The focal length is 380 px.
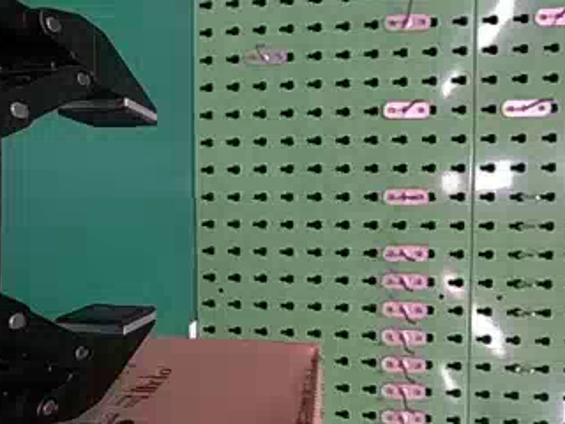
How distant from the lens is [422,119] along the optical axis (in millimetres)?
629

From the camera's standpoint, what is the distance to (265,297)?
2.268 feet

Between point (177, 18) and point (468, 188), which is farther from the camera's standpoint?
point (177, 18)

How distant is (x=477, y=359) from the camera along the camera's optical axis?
0.635 m

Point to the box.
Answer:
(228, 378)

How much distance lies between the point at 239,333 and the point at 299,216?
0.814ft

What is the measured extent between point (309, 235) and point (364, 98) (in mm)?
257

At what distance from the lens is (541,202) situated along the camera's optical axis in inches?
23.36

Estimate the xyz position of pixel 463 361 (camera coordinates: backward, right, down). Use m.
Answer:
(-0.640, 0.319, 0.264)

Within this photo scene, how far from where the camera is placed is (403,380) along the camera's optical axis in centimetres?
66.3

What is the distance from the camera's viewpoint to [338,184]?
0.660 metres

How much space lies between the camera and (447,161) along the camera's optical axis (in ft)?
2.046

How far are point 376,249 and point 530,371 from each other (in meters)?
0.341

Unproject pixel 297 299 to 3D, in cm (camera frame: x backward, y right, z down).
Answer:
(-68.1, 2.8, 15.6)

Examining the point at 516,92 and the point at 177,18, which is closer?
the point at 516,92

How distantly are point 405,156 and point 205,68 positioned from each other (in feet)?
1.278

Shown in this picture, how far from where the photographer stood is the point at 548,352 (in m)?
0.610
